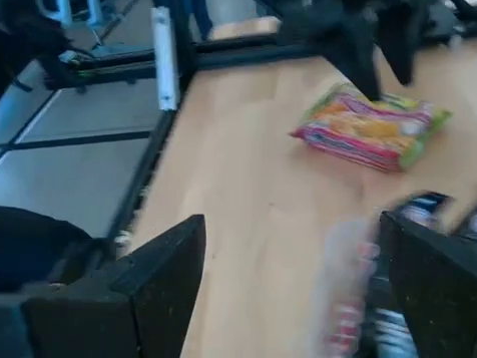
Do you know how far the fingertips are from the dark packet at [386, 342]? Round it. Around 0.06 meters, I'd say.
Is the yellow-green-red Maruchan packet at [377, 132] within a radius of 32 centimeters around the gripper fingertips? Yes
